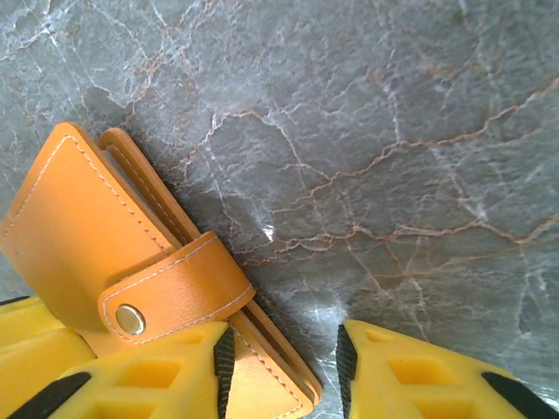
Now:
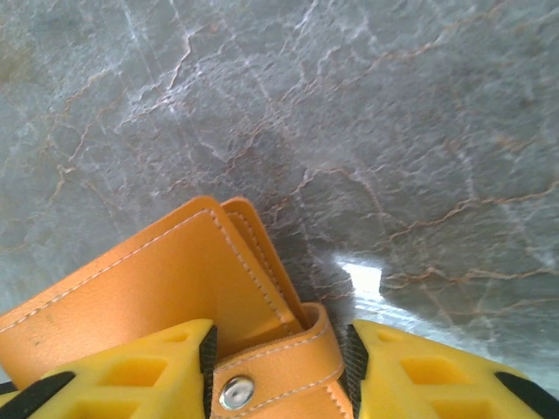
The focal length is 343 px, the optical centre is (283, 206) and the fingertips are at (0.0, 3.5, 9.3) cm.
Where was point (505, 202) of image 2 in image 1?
[435, 144]
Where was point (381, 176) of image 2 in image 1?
[297, 119]
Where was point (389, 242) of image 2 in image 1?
[311, 197]
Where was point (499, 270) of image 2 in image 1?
[428, 225]
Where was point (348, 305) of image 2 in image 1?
[271, 272]
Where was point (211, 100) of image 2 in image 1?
[98, 28]
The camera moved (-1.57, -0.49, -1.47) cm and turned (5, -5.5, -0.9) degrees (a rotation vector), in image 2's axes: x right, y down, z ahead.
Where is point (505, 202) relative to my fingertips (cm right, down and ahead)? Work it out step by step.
In image 1: (435, 144)
Lens distortion: small
With the camera's turn undone = (435, 144) rotated by (-5, 5.5, 0.9) degrees = (475, 175)
Disparity in x = 475 - 505 = -30 px
Pixels from centre = 475 - 283 = 192 px
Depth = (focal length * move right - pixels from centre * move ahead) / disparity = (343 * (-1.57) - 192 * (-1.47)) / (-30) = (-538.51 - (-282.24)) / (-30) = -256.27 / (-30) = 8.5 cm
Right of the camera = (x - centre x) * depth / focal length = (505 - 283) * 8.5 / 343 = 5.5 cm
Down from the camera = (y - centre y) * depth / focal length = (202 - 206) * 8.5 / 343 = -0.1 cm
Offset = (right, down, depth) - fingertips = (5.5, -0.1, 8.5) - (0.0, 3.5, 9.3) = (5.5, -3.6, -0.8) cm
Between the fingers? no
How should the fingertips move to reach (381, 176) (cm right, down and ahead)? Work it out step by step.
In image 1: (297, 119)
Lens distortion: small
With the camera's turn undone = (297, 119) rotated by (-5, 5.5, 0.9) degrees = (331, 150)
Disparity in x = 331 - 381 = -50 px
Pixels from centre = 331 - 283 = 48 px
Depth = (focal length * move right - pixels from centre * move ahead) / disparity = (343 * (-1.57) - 48 * (-1.47)) / (-50) = (-538.51 - (-70.56)) / (-50) = -467.95 / (-50) = 9.4 cm
Right of the camera = (x - centre x) * depth / focal length = (381 - 283) * 9.4 / 343 = 2.7 cm
Down from the camera = (y - centre y) * depth / focal length = (176 - 206) * 9.4 / 343 = -0.8 cm
Offset = (right, down, depth) - fingertips = (2.7, -0.8, 9.4) - (0.0, 3.5, 9.3) = (2.7, -4.3, 0.1) cm
Between the fingers? no
